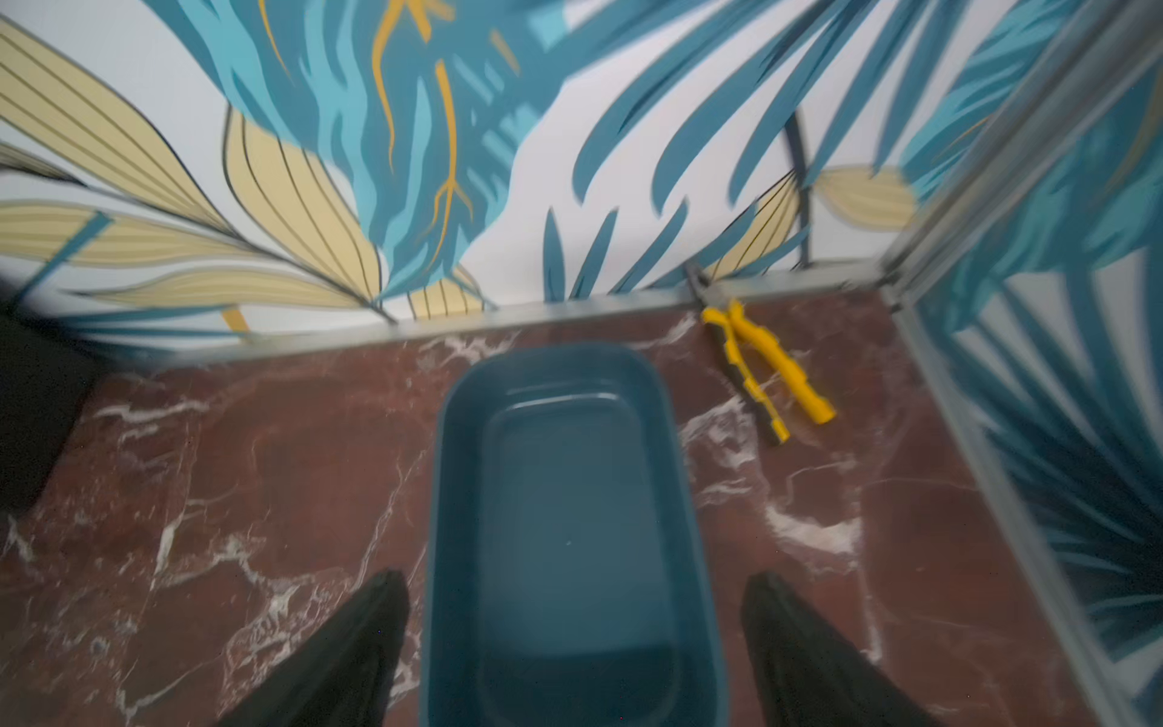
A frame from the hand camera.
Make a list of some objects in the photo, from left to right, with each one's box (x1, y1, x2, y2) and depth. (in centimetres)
- blue plastic tray: [421, 344, 727, 727], 30.0 cm
- yellow pliers: [684, 262, 835, 443], 36.3 cm

